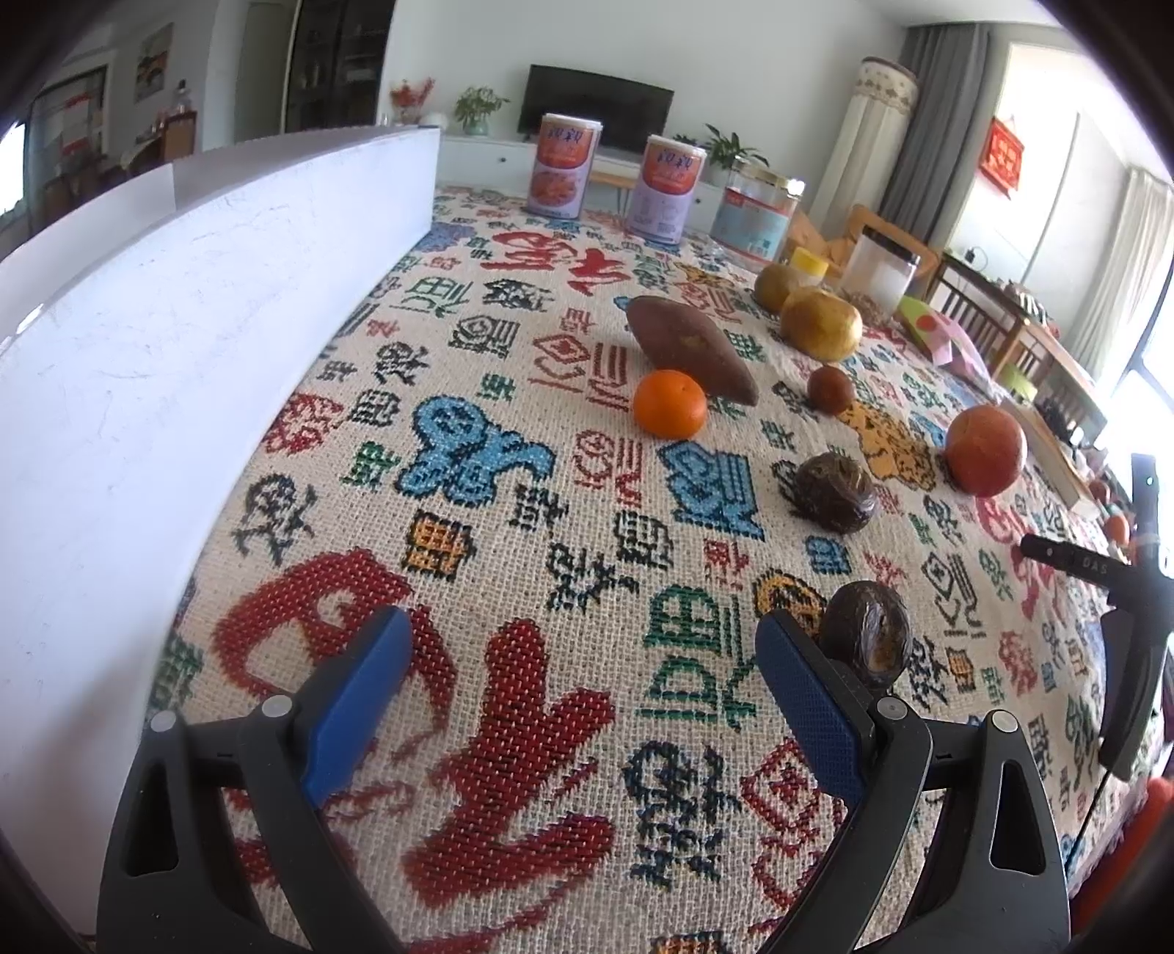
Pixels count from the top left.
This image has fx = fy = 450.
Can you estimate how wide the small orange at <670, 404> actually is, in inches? about 1.3 in
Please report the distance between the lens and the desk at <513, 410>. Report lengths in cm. about 18.6 cm
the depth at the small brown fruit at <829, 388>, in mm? about 238 mm
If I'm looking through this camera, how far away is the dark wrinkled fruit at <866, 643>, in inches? about 4.4 in
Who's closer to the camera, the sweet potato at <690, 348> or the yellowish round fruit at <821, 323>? the sweet potato
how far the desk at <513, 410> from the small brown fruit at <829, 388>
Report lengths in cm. about 18.7 cm
